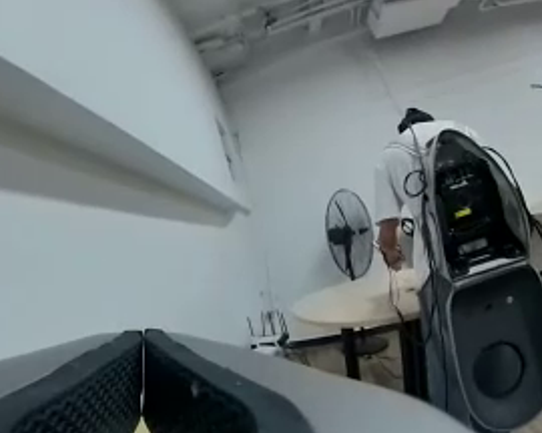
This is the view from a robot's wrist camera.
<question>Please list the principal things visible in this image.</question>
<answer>Person, fan, round table, backpack-like equipment, cables, gripper jaws</answer>
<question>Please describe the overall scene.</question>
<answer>The image shows a tilted view of a white-walled room with pipes along the ceiling. A person in a white top, wearing a large grey and black unit with cables on the back or standing behind it, leans over a pale round table near a black fan. The dark, textured jaws of a gripper appear at the bottom edge.</answer>
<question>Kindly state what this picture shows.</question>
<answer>The picture shows a person in a white top bending towards a round table in a white room, with a black fan and a large grey and black piece of equipment nearby.</answer>
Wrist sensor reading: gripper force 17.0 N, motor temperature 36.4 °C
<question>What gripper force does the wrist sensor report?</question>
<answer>The reported gripper force is 17.0 N.</answer>
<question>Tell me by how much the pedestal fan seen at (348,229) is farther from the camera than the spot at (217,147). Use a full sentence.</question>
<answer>The depth of the pedestal fan seen at (348,229) minus the depth of the spot at (217,147) comes out to 0.78 meters.</answer>
